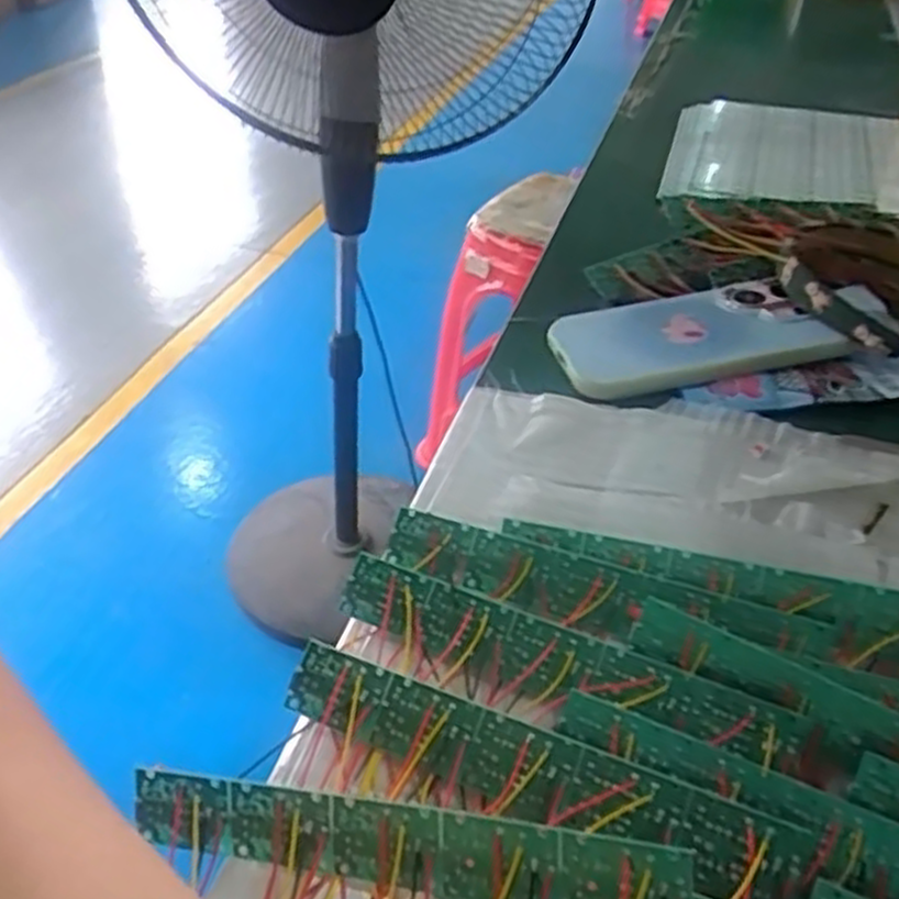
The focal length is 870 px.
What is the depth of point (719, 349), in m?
0.502
